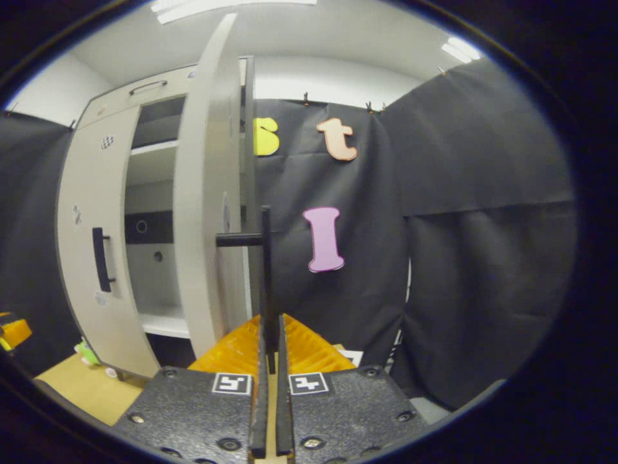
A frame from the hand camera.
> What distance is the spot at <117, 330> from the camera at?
Approximately 0.264 metres
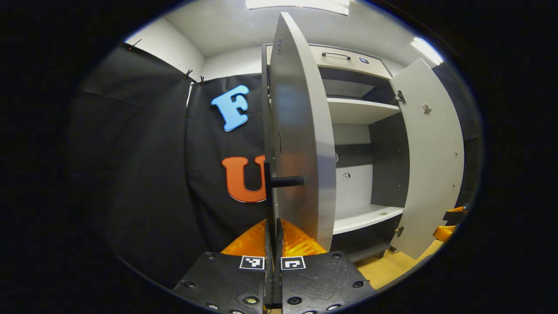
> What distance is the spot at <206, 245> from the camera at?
Approximately 0.578 metres
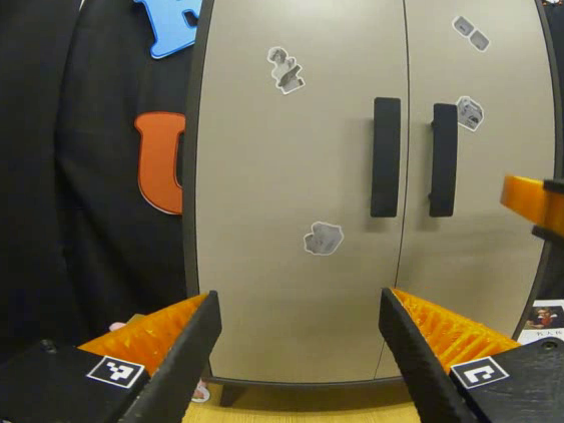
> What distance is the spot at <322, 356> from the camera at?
Approximately 0.403 metres
